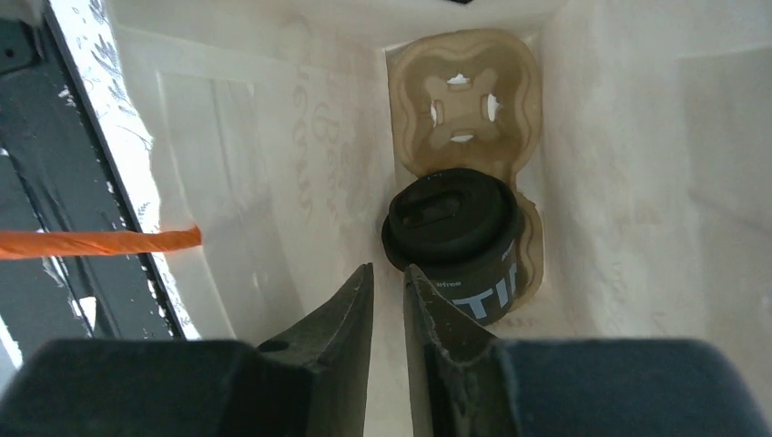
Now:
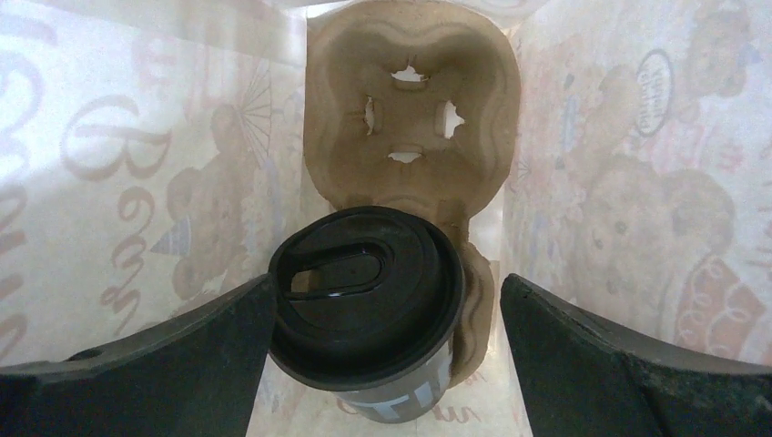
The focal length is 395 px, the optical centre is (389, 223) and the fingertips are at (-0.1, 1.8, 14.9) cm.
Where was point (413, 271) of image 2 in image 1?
[485, 206]
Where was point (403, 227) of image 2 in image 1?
[473, 177]
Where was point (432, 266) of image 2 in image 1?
[496, 200]
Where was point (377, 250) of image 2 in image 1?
[458, 194]
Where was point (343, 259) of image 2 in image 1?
[436, 203]
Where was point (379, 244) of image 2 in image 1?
[459, 190]
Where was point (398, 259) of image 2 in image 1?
[472, 196]
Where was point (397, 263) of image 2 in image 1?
[472, 199]
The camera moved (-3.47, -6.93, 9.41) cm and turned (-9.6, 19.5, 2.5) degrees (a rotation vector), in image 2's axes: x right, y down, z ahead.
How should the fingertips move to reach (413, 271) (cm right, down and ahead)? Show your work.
Match in image 1: (485, 206)
Lens distortion: small
With the camera's turn undone = (485, 206) rotated by (9.6, -19.5, -2.5) degrees = (347, 138)
Parallax in y = 138 - 271 = -133 px
Pixels from centre = 138 - 223 = -85 px
Depth = (focal length · move down - pixels from centre · move ahead) / parallax = (395 · (-6.93) - (-85) · 9.41) / (-133) = (-2737.35 - (-799.85)) / (-133) = -1937.5 / (-133) = 14.6 cm
Right of the camera = (x - centre x) · depth / focal length = (413 - 389) · 14.6 / 395 = 0.9 cm
Down from the camera = (y - centre y) · depth / focal length = (271 - 223) · 14.6 / 395 = 1.8 cm
From the fingertips = (right, down, depth) - fingertips = (0.9, 1.8, 14.6) - (-0.1, 1.8, 14.9) = (1.0, 0.0, -0.3) cm
Between the fingers? yes
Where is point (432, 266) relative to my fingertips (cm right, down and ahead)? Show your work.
Match in image 1: (496, 200)
Lens distortion: small
With the camera's turn undone = (496, 200) rotated by (9.6, -19.5, -2.5) degrees = (357, 132)
Parallax in y = 132 - 266 = -134 px
Pixels from centre = 132 - 223 = -91 px
Depth = (focal length · move down - pixels from centre · move ahead) / parallax = (395 · (-6.93) - (-91) · 9.41) / (-134) = (-2737.35 - (-856.31)) / (-134) = -1881.04 / (-134) = 14.0 cm
Right of the camera = (x - centre x) · depth / focal length = (432 - 389) · 14.0 / 395 = 1.5 cm
Down from the camera = (y - centre y) · depth / focal length = (266 - 223) · 14.0 / 395 = 1.5 cm
From the fingertips = (right, down, depth) - fingertips = (1.5, 1.5, 14.0) - (-0.1, 1.8, 14.9) = (1.6, -0.3, -0.9) cm
Between the fingers? yes
